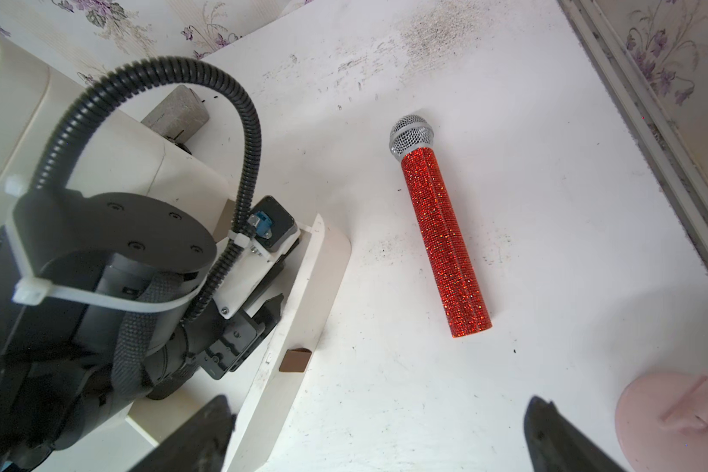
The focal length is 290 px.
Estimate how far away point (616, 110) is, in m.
0.308
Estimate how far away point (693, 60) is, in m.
0.301
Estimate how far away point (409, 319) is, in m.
0.315
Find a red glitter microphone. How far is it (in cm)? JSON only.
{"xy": [411, 134], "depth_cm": 31.4}
